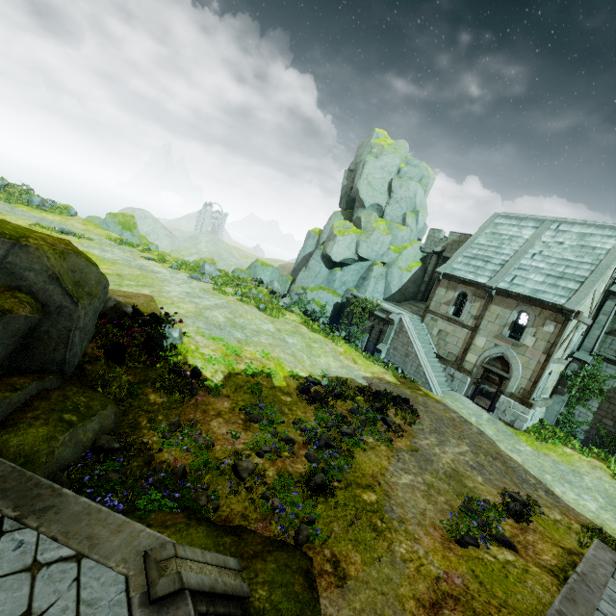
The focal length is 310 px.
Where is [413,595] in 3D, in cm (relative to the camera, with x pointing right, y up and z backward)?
(228, -622, -667)

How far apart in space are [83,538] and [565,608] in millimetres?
9133

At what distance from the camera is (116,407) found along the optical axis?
8766 mm

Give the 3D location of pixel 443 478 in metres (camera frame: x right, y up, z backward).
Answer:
(4.90, -6.19, -11.16)

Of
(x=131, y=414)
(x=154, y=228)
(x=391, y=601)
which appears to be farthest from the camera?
(x=154, y=228)

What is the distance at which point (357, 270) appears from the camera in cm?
2916

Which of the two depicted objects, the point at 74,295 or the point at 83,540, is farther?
the point at 74,295

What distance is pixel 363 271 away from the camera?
29.1 meters

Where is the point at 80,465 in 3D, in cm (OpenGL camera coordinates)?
(-515, -356, -697)

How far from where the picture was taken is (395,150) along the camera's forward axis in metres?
31.7

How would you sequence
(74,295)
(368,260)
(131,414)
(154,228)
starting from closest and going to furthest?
1. (74,295)
2. (131,414)
3. (368,260)
4. (154,228)

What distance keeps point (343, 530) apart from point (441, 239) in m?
27.1

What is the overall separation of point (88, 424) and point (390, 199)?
2972 centimetres

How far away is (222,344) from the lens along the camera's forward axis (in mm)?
14336

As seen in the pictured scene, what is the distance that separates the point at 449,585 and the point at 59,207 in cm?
4155

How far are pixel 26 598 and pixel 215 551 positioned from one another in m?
2.95

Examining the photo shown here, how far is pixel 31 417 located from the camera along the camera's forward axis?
22.4 ft

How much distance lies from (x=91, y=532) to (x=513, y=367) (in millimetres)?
21153

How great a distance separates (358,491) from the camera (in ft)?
30.1

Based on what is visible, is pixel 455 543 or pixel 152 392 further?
pixel 152 392

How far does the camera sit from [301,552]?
22.1 feet

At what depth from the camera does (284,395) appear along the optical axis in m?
13.2

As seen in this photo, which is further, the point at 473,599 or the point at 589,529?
the point at 589,529
